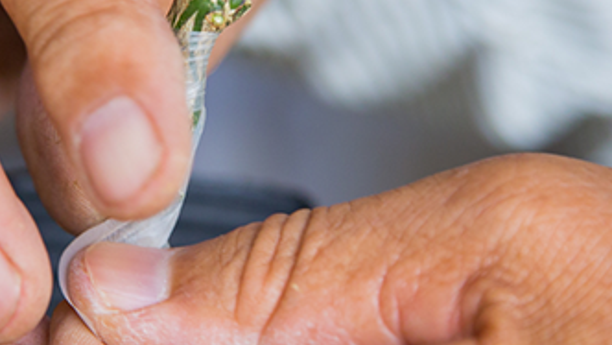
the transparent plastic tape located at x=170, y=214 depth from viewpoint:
21.2 centimeters.
